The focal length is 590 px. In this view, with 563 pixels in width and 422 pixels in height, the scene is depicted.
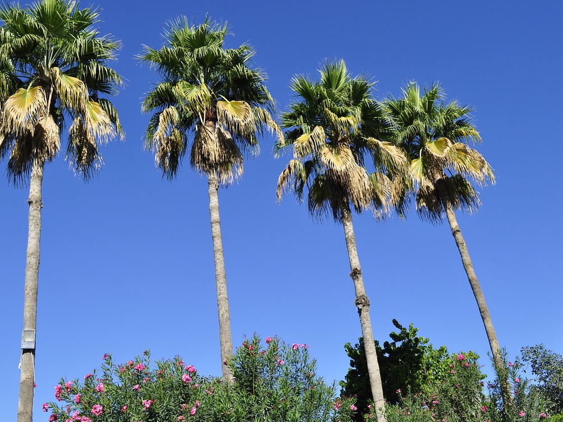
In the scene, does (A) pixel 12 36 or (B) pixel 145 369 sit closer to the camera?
(B) pixel 145 369

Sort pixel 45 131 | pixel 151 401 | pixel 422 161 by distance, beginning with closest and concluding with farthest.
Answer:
pixel 151 401, pixel 45 131, pixel 422 161

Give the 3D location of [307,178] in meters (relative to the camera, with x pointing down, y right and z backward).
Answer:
(-0.96, 0.77, -17.72)

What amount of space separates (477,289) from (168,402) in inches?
459

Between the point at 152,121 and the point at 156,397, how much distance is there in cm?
900

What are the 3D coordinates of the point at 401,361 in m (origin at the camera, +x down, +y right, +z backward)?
(5.37, 4.28, -21.43)

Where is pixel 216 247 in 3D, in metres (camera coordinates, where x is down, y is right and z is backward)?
(0.91, -1.64, -14.98)

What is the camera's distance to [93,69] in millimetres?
13931

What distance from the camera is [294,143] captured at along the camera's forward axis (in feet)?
56.5

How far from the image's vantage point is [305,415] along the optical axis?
1004 cm

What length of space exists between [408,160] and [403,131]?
0.98m

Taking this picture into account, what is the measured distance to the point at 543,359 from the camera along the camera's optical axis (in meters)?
23.1

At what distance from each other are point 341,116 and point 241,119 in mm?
3433

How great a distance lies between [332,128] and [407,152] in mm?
3814

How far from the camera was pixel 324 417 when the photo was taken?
1023cm

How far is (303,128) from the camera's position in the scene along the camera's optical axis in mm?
17831

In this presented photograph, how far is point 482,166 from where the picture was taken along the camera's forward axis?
63.9ft

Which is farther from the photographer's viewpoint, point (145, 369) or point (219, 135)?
point (219, 135)

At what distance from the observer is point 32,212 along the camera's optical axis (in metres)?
12.2

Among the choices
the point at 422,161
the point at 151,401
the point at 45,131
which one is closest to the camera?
the point at 151,401

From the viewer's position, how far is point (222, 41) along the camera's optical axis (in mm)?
16537

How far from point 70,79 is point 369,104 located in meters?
8.71

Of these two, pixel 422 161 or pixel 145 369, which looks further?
pixel 422 161
